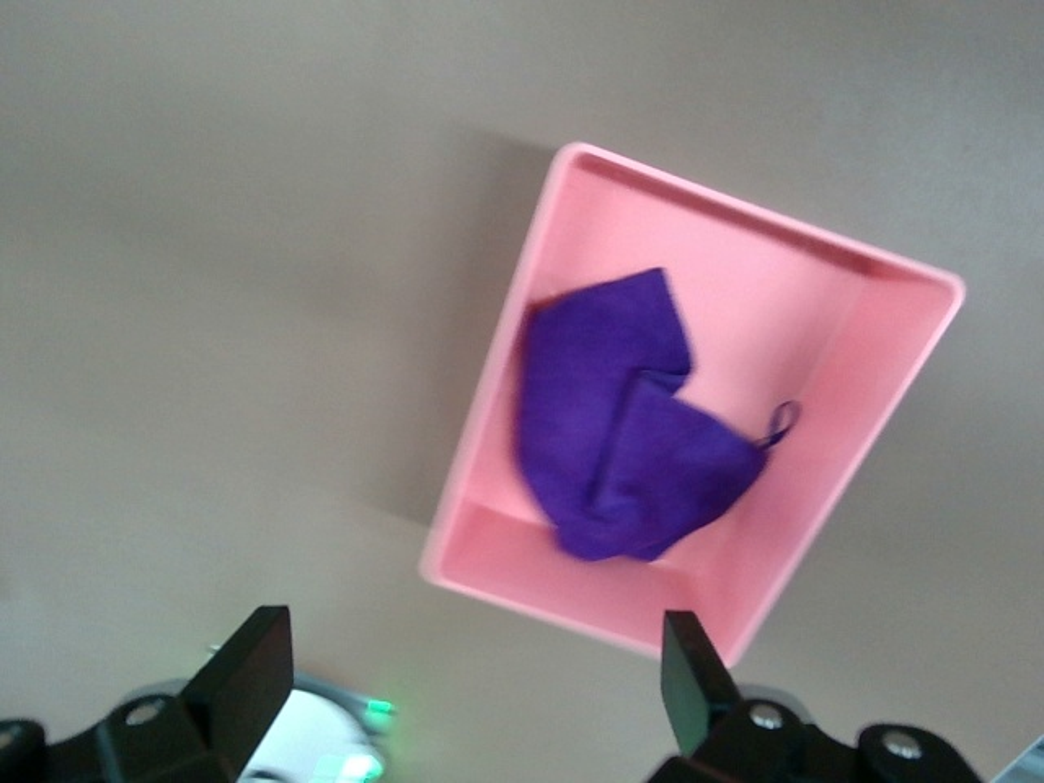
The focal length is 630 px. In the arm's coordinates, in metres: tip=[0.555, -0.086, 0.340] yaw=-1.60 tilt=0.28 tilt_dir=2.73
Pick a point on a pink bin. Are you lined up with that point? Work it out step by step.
Pink bin: at (490, 491)
Spot straight below the gripper: (553, 310)
Gap right in the image ≈ -0.055 m
Gap up in the image ≈ -0.164 m
Image right, in the arm's axes = (cos(yaw), sin(yaw)) = (cos(-1.60), sin(-1.60)) = (-0.029, -1.000)
Image up, in the arm's axes = (-sin(yaw), cos(yaw)) = (1.000, -0.029)
Move = gap right × image right + gap up × image up = -0.055 × (-0.029, -1.000) + (-0.164) × (1.000, -0.029) = (-0.162, 0.060) m
New position = tip + move = (0.555, -0.086) + (-0.162, 0.060) = (0.393, -0.026) m
Length of the move = √((-0.162)² + 0.060²) = 0.173 m
Lined up (within 0.02 m)? 0.173 ≥ 0.02, so no
